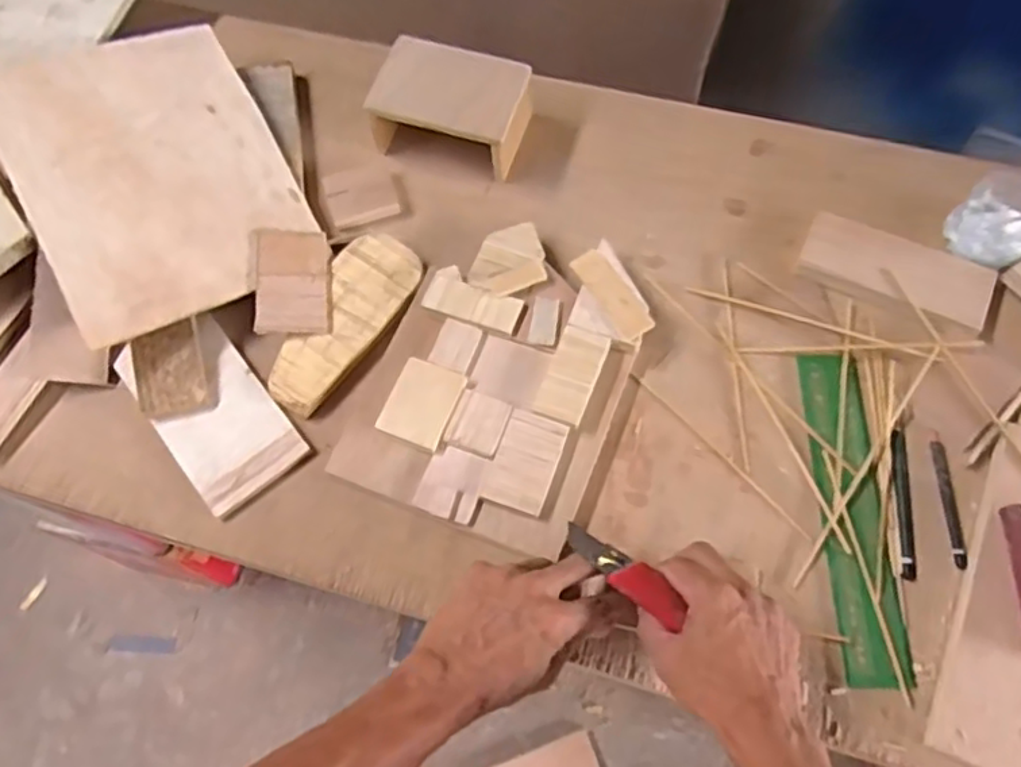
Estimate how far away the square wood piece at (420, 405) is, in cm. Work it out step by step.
Edges: (437, 365), (402, 440)
Physical span across the view ≈ 6.6 cm
Apparent span = sqrt((437 - 402)^2 + (440 - 365)^2) = 83 px
Focal length ≈ 750 px
Depth = focal length * physical span / apparent span = 750 * 6.6 / 83 = 59.6 cm
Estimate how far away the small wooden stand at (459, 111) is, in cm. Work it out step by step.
Edges: (370, 86), (528, 125)
Physical span across the view ≈ 15.0 cm
Apparent span = sqrt((528 - 370)^2 + (125 - 86)^2) = 163 px
Depth = focal length * physical span / apparent span = 750 * 15.0 / 163 = 69.0 cm
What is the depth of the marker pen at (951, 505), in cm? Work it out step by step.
Edges: (935, 439), (963, 570)
Physical span across the view ≈ 10.2 cm
Apparent span = sqrt((963 - 935)^2 + (570 - 439)^2) = 134 px
Depth = focal length * physical span / apparent span = 750 * 10.2 / 134 = 57.1 cm
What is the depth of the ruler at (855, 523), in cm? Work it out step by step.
Edges: (825, 354), (882, 689)
Physical span across the view ≈ 25.9 cm
Apparent span = sqrt((882 - 825)^2 + (689 - 354)^2) = 340 px
Depth = focal length * physical span / apparent span = 750 * 25.9 / 340 = 57.1 cm
